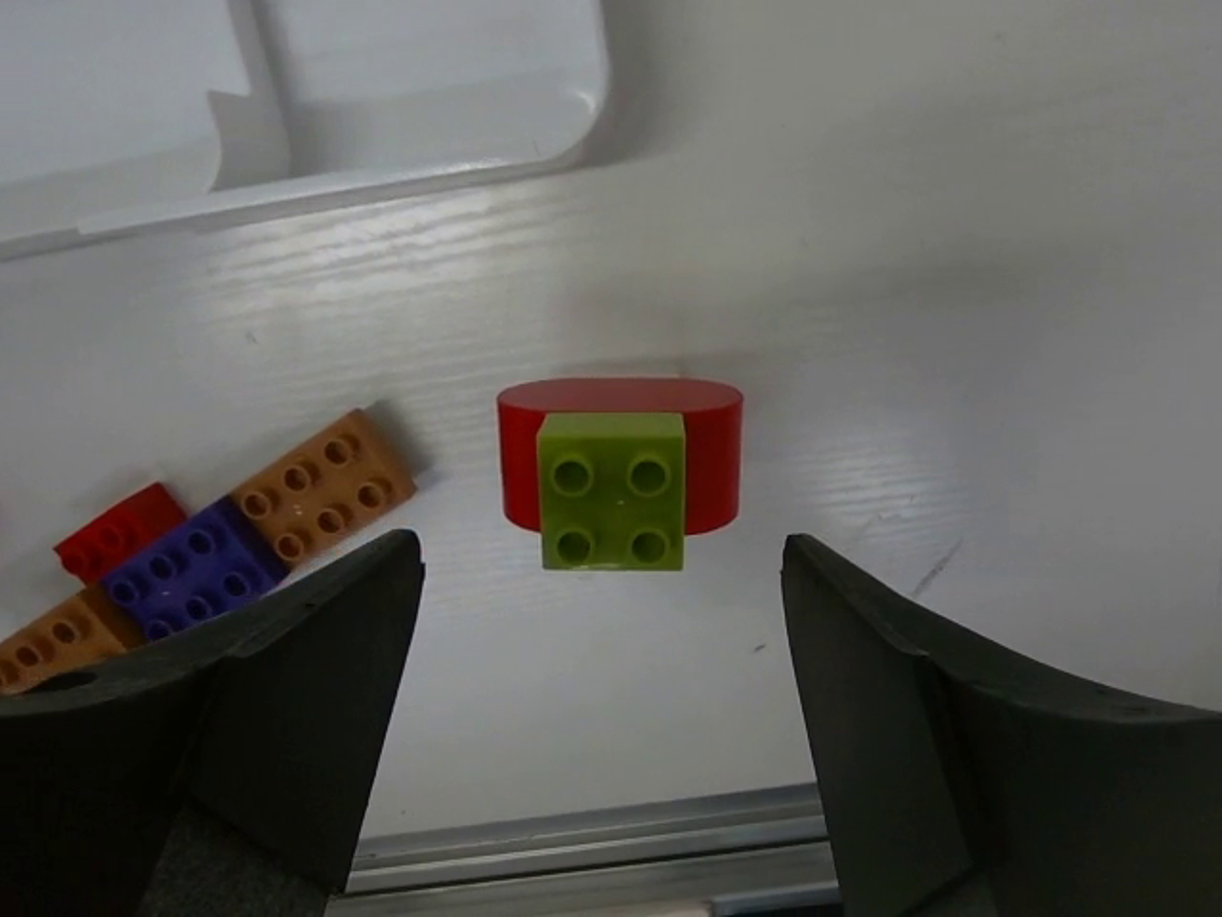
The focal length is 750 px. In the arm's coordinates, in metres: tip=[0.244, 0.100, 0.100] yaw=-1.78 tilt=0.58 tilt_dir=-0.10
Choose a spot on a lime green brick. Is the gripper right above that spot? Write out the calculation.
Lime green brick: at (608, 467)
Going straight down, the gripper lands at: (605, 523)
Error right in the image ≈ 0.000 m
Error up in the image ≈ 0.012 m
Image right, in the arm's axes = (cos(yaw), sin(yaw)) = (cos(-1.78), sin(-1.78)) = (-0.208, -0.978)
Image up, in the arm's axes = (-sin(yaw), cos(yaw)) = (0.978, -0.208)
Move = error right × image right + error up × image up = 0.000 × (-0.208, -0.978) + 0.012 × (0.978, -0.208) = (0.012, -0.002) m
Goal = tip + move = (0.244, 0.100) + (0.012, -0.002) = (0.256, 0.098) m
Length of the move = √(0.012² + (-0.002)²) = 0.012 m
Lined up (within 0.02 m)? 0.012 < 0.02, so yes
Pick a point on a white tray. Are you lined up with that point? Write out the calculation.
White tray: at (260, 109)
Going straight down, the gripper lands at: (605, 523)
Error right in the image ≈ -0.099 m
Error up in the image ≈ 0.092 m
Image right, in the arm's axes = (cos(yaw), sin(yaw)) = (cos(-1.78), sin(-1.78)) = (-0.208, -0.978)
Image up, in the arm's axes = (-sin(yaw), cos(yaw)) = (0.978, -0.208)
Move = error right × image right + error up × image up = -0.099 × (-0.208, -0.978) + 0.092 × (0.978, -0.208) = (0.111, 0.078) m
Goal = tip + move = (0.244, 0.100) + (0.111, 0.078) = (0.355, 0.178) m
Length of the move = √(0.111² + 0.078²) = 0.136 m
Lined up (within 0.02 m)? 0.136 ≥ 0.02, so no
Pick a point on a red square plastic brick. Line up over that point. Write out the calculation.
Red square plastic brick: at (134, 524)
Going straight down, the gripper lands at: (605, 523)
Error right in the image ≈ -0.155 m
Error up in the image ≈ -0.027 m
Image right, in the arm's axes = (cos(yaw), sin(yaw)) = (cos(-1.78), sin(-1.78)) = (-0.208, -0.978)
Image up, in the arm's axes = (-sin(yaw), cos(yaw)) = (0.978, -0.208)
Move = error right × image right + error up × image up = -0.155 × (-0.208, -0.978) + (-0.027) × (0.978, -0.208) = (0.006, 0.157) m
Goal = tip + move = (0.244, 0.100) + (0.006, 0.157) = (0.250, 0.257) m
Length of the move = √(0.006² + 0.157²) = 0.157 m
Lined up already (within 0.02 m)? 0.157 ≥ 0.02, so no
